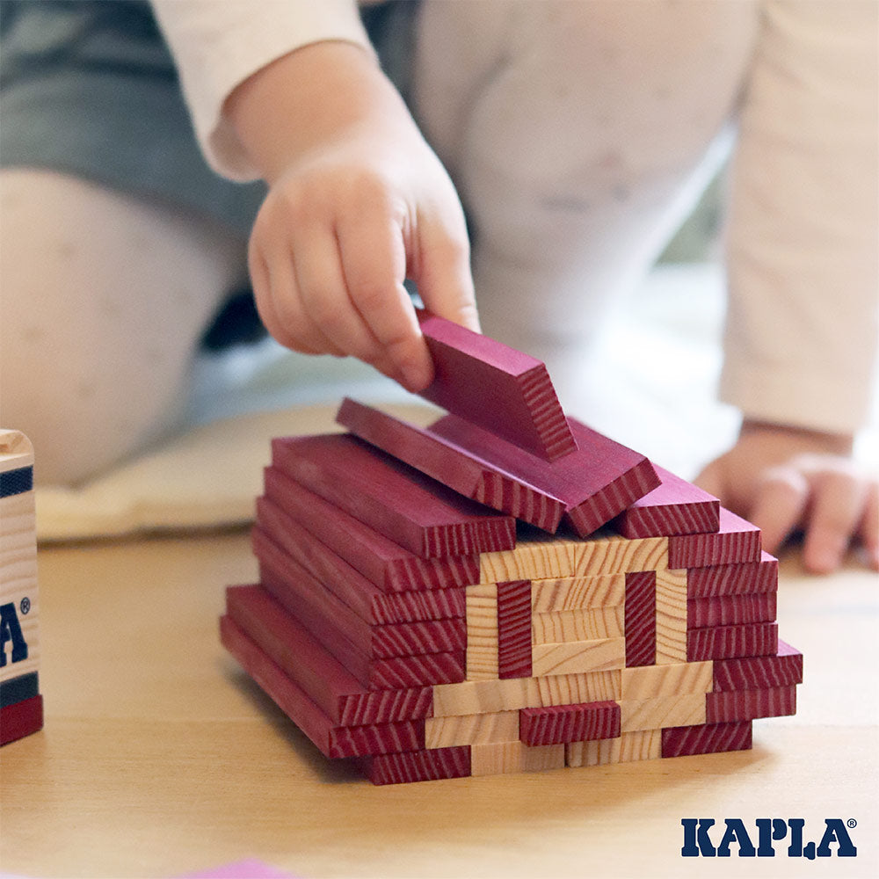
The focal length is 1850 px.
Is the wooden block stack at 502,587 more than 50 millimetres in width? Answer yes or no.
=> Yes
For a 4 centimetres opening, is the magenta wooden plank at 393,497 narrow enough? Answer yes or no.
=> Yes
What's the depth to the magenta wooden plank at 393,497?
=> 48.6 centimetres
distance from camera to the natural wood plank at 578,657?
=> 47.5 centimetres
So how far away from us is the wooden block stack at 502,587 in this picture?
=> 46.6 centimetres
